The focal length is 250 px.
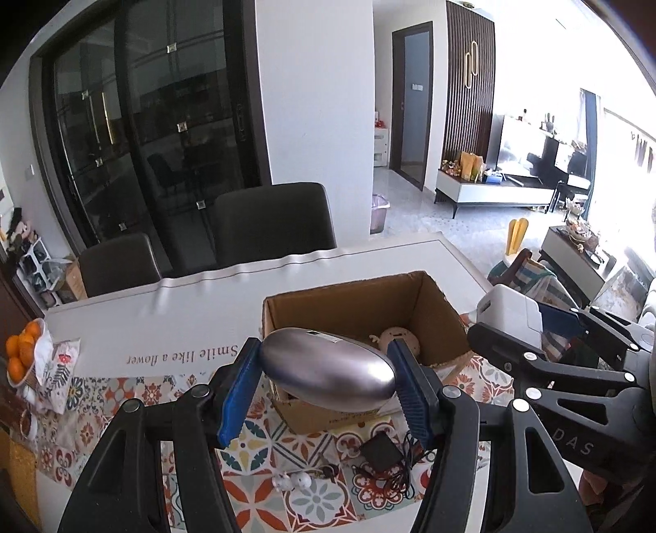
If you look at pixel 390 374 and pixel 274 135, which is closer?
pixel 390 374

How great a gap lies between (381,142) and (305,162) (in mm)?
2508

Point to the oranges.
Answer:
(20, 352)

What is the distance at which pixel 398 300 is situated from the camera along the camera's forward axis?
0.37 metres

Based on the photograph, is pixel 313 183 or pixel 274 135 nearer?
pixel 313 183

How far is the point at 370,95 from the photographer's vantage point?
1.08 m

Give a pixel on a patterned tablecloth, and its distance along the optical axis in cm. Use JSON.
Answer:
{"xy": [254, 434], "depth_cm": 31.8}

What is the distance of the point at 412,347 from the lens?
37.3cm

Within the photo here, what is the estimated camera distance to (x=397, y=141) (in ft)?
10.25

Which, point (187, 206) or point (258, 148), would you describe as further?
point (187, 206)

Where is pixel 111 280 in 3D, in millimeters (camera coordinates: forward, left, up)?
(590, 684, -6)

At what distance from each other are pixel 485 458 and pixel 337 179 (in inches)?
56.48

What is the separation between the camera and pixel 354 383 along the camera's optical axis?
8.8cm

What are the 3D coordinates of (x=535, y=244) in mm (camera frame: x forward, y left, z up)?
(1863, -2112, 344)

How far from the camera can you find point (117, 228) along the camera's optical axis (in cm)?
131.6

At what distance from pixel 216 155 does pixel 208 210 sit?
35.9 cm

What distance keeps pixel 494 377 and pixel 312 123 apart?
131.8cm

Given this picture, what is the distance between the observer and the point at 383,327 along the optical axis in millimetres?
414

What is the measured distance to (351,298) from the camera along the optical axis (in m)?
0.35
